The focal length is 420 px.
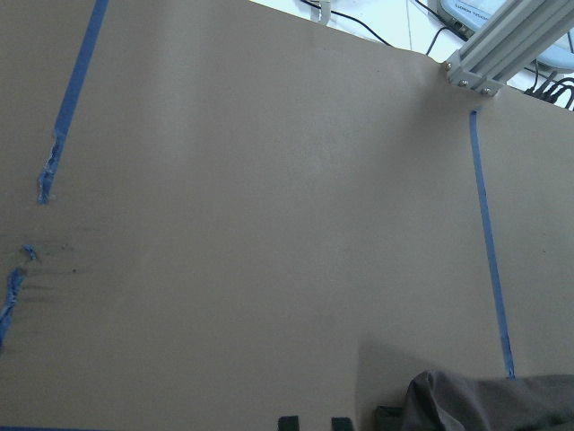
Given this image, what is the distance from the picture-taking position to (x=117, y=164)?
0.320m

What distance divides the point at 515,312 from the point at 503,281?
3.1cm

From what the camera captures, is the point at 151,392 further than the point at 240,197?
No

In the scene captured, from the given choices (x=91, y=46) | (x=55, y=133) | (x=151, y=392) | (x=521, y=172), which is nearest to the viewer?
(x=151, y=392)

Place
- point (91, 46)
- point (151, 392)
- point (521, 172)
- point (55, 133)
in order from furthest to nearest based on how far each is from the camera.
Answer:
point (521, 172), point (91, 46), point (55, 133), point (151, 392)

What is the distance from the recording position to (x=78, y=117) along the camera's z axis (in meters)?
0.323

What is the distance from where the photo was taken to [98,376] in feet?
0.869

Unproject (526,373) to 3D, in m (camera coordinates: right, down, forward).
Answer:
(0.217, 0.142, 0.377)

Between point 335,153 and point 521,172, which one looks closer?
point 335,153

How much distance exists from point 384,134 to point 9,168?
12.86 inches

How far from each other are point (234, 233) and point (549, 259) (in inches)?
13.34

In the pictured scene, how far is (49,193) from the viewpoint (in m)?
0.295

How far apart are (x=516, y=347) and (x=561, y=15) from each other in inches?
12.28

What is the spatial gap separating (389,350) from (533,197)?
10.47 inches

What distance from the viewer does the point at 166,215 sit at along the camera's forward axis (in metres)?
0.318

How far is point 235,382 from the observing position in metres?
0.291

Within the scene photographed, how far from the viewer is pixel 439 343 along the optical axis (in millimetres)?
359

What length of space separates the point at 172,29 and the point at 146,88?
7.3 cm

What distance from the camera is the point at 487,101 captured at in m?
0.500

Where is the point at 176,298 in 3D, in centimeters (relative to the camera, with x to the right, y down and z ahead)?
(-8.0, 5.8, 29.8)

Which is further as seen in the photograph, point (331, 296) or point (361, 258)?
point (361, 258)

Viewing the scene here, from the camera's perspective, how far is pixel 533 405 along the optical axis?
1.140ft

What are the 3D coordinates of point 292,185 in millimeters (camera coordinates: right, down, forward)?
(5, -29, 366)
